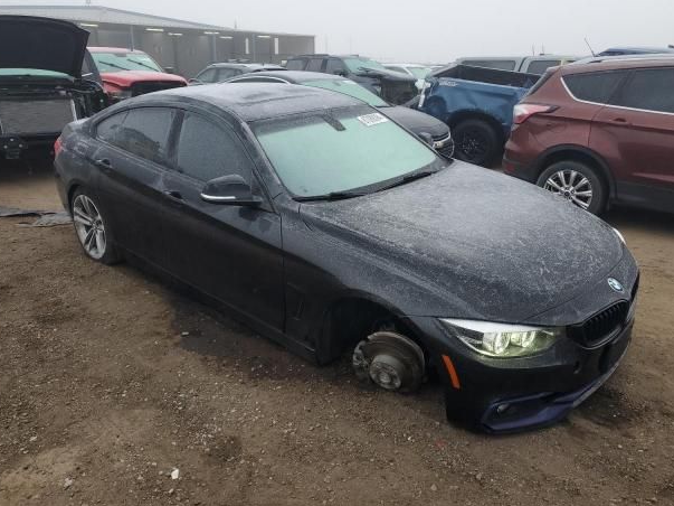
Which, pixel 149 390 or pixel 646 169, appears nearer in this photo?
pixel 149 390

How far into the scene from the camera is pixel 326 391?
10.2ft

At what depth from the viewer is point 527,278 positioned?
263cm

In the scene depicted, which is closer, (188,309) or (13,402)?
(13,402)

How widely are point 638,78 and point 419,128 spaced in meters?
2.66

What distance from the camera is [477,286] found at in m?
2.57

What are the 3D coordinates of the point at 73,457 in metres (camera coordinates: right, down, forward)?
(-1.25, 0.97, 2.68)

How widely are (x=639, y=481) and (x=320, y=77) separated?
723 cm

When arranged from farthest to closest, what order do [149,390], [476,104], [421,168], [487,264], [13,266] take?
[476,104]
[13,266]
[421,168]
[149,390]
[487,264]

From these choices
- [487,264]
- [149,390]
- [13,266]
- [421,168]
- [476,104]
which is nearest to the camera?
[487,264]

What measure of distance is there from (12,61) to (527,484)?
24.8ft

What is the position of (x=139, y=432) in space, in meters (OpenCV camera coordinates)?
(-0.99, 0.90, 2.84)

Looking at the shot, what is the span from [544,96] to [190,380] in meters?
4.79

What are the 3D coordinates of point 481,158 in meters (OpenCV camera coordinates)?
(2.27, -1.49, 8.83)

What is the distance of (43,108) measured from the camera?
7.05m

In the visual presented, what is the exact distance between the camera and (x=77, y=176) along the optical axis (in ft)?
15.0

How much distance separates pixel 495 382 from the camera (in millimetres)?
2496

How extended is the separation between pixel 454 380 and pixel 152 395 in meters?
1.66

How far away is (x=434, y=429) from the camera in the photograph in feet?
9.18

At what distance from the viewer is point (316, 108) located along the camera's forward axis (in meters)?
3.87

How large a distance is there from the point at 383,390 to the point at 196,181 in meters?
1.72

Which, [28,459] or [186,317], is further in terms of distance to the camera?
[186,317]

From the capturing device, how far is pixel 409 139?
418 cm
